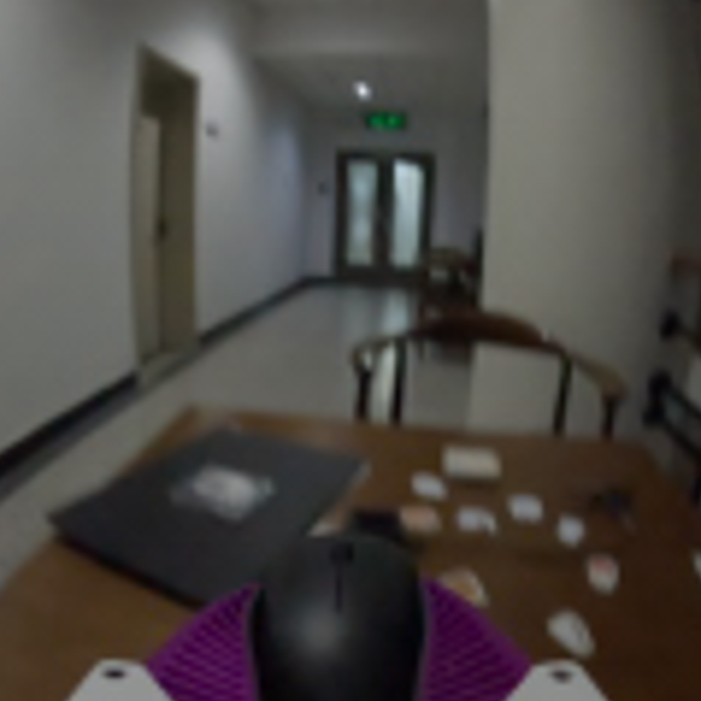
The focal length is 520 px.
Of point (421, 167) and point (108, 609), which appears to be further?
point (421, 167)

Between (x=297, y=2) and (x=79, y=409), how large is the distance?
400.9 centimetres

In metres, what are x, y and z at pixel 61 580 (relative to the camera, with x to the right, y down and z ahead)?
(-0.254, 0.196, 0.368)

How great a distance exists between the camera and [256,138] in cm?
487.6

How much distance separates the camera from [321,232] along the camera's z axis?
745.6 cm

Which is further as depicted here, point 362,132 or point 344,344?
point 362,132

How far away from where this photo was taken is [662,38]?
46.75 inches

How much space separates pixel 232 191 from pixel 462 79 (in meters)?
2.859

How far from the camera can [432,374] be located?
379.0 centimetres

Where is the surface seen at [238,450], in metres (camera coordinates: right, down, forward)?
(-0.142, 0.125, 0.635)

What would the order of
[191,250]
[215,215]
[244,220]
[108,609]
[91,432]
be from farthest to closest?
[244,220]
[215,215]
[191,250]
[91,432]
[108,609]

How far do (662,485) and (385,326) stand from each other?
4615 millimetres

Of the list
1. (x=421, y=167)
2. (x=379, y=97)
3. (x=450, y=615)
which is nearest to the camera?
(x=450, y=615)

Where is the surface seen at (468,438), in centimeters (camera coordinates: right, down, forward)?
(16.9, 12.4, 71.6)

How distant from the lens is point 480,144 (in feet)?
22.248

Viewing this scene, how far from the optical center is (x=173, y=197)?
3.592 m

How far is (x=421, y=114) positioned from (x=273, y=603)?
761.4 cm

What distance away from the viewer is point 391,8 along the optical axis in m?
4.018

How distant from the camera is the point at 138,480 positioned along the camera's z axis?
1.728 feet

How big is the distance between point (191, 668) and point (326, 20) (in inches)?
206.14

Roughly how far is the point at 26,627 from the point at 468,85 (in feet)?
20.343

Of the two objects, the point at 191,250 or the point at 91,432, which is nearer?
the point at 91,432

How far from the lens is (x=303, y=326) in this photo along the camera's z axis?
4954 mm
